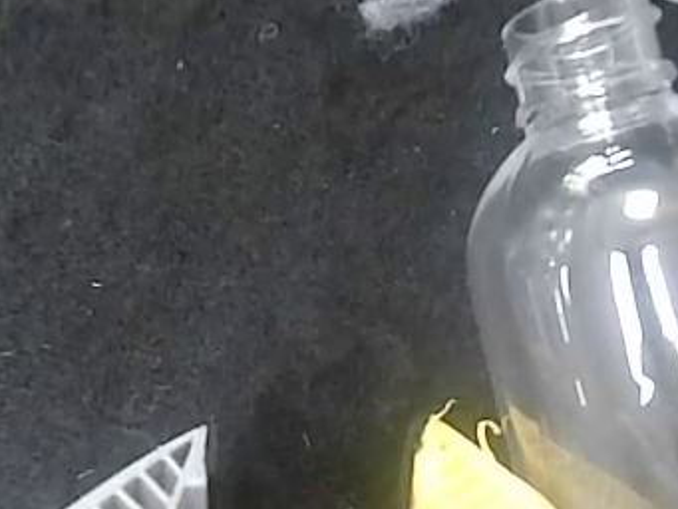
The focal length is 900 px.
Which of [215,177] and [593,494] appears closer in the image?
[593,494]

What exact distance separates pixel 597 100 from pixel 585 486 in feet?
0.176

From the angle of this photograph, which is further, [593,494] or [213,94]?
[213,94]

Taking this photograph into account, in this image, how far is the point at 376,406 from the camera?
151 millimetres

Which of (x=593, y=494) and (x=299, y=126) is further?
(x=299, y=126)

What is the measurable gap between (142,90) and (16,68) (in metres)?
0.022

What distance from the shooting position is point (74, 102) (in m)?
0.154

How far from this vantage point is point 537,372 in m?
0.128

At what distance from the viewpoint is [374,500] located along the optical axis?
0.490 feet

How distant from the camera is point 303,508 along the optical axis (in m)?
0.149

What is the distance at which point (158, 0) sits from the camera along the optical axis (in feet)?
0.517

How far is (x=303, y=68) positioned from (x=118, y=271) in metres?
0.047

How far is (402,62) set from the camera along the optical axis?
15.7 cm

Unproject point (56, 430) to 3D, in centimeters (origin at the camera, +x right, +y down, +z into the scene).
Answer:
(-4.8, 3.0, 15.0)

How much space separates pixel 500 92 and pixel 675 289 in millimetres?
52

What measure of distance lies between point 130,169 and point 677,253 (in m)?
0.088

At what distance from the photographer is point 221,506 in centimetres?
15.0

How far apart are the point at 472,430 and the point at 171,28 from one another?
0.085 meters

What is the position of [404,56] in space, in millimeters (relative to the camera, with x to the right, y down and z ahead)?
(11, -33, 157)

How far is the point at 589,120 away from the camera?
129 millimetres

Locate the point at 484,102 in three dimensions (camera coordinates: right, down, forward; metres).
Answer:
(0.025, -0.026, 0.156)
